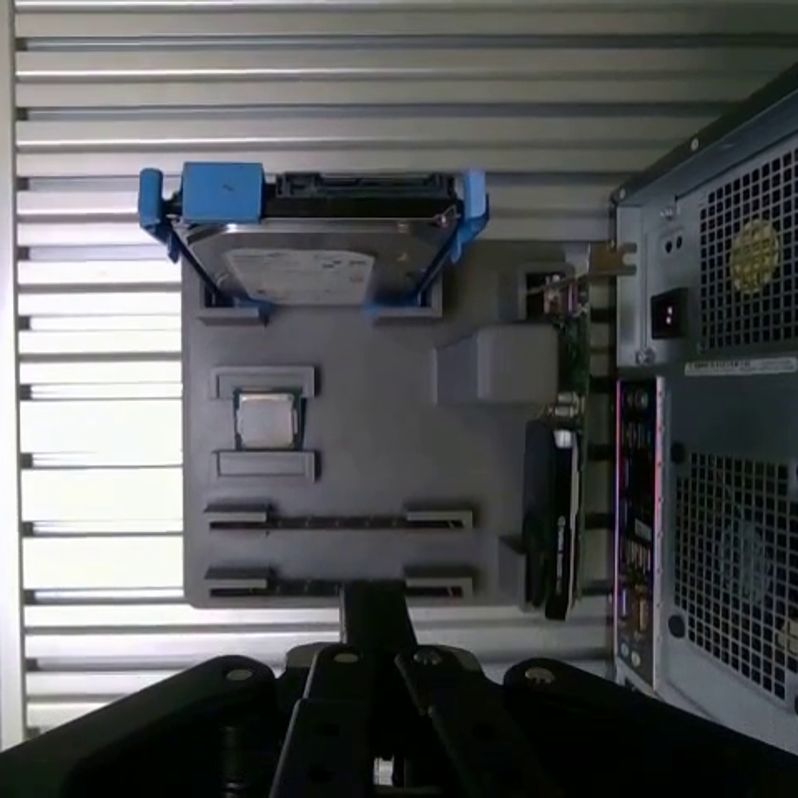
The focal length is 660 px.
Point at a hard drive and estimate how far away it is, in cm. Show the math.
Pixel: (301, 260)
Edge pixels: (158, 238), (472, 238)
Size in pixels = 472 - 158 = 314 px
Physical size ≈ 11.4 cm
Depth = focal length * physical size / size in pixels = 660 * 11.4 / 314 = 24.0 cm
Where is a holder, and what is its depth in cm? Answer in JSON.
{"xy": [366, 449], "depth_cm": 37.1}
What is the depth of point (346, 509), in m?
0.371
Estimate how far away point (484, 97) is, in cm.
37.6
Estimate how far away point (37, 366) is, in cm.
37.6
